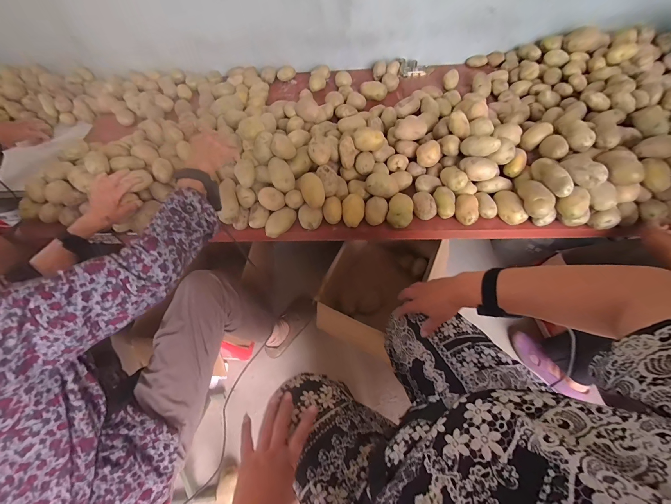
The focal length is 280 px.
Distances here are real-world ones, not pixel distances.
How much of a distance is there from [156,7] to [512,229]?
1.46m

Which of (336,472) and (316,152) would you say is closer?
(336,472)

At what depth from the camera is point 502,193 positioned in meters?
0.71

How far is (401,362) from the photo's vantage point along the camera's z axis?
23.03 inches

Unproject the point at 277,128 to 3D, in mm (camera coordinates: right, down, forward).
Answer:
(-185, -394, 912)

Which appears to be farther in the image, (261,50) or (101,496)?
(261,50)

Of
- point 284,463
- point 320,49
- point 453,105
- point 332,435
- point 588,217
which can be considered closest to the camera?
point 284,463

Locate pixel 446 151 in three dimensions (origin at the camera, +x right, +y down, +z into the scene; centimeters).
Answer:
(29.1, -26.2, 74.5)

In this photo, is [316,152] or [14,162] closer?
[316,152]

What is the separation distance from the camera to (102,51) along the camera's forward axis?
1173 millimetres

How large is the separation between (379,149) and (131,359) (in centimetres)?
90.5

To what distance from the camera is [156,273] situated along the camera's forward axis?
16.99 inches

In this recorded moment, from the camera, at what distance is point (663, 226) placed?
581 millimetres

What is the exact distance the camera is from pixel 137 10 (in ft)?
3.58

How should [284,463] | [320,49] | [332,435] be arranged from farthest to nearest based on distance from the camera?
[320,49] > [332,435] > [284,463]

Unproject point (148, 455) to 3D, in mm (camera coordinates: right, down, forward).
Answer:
(-339, 368, 515)

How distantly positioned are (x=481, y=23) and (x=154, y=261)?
1.38 metres

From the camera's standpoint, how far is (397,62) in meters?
1.03

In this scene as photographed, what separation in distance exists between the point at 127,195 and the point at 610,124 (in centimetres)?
119.8

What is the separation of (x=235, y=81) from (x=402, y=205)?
82.1cm

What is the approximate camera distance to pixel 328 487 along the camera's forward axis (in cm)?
40.4

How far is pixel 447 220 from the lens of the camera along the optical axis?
718 mm

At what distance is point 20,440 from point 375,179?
0.75 metres
